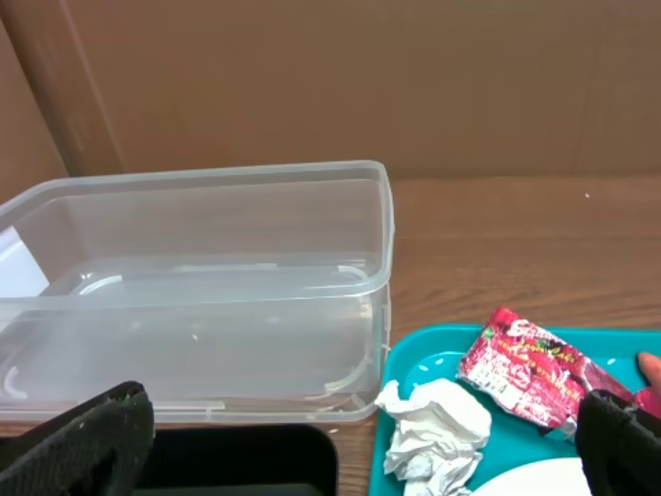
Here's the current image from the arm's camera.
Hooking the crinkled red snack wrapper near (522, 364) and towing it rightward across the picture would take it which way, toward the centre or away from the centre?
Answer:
Away from the centre.
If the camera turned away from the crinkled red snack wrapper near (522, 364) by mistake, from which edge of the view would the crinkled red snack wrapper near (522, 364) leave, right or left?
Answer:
Right.
